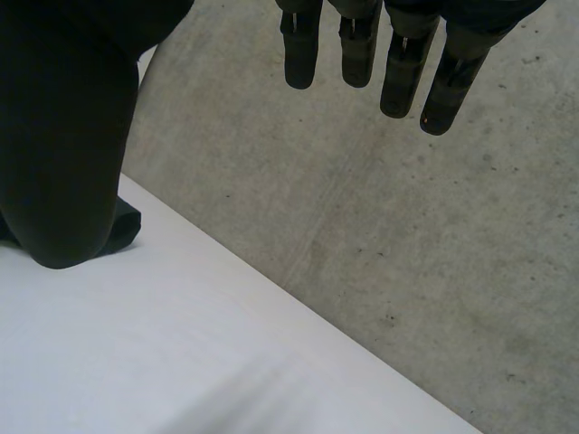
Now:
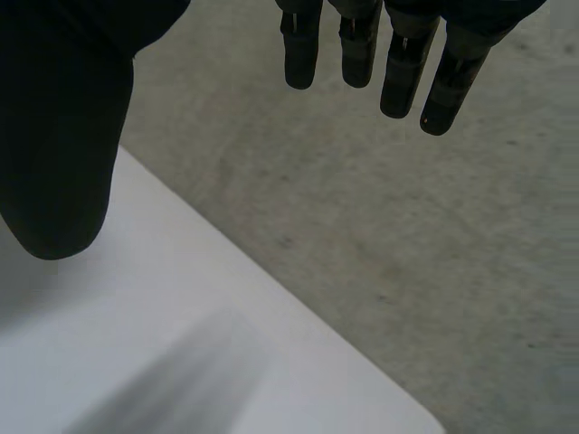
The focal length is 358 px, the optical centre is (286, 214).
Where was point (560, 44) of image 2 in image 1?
out of view
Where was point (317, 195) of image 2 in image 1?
[419, 268]
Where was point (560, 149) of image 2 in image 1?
out of view
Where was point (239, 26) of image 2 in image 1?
[318, 117]
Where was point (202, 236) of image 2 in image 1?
[306, 322]
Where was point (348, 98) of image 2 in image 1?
[437, 168]
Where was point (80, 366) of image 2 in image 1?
out of view
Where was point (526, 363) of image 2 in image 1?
out of view
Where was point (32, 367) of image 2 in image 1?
out of view
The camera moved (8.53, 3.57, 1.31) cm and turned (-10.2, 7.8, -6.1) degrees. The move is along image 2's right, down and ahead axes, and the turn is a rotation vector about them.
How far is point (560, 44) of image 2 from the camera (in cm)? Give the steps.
Match in image 1: out of view, so can't triangulate
Depth ≈ 53.4 cm
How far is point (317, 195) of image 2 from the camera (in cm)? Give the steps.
Match in image 1: (419, 268)
Lens distortion: small
With the camera's turn undone = (419, 268) rotated by (10.2, -7.8, 6.1) degrees = (362, 214)
Disparity in x = 362 − 317 = 45 px
Pixels from centre = 362 − 286 = 76 px
Depth = (focal length × move right − pixels from centre × move ahead) ÷ disparity = (358 × 8.53 − 76 × 1.31) ÷ 45 = (3053.74 − 99.56) ÷ 45 = 2954.18 ÷ 45 = 65.6 cm
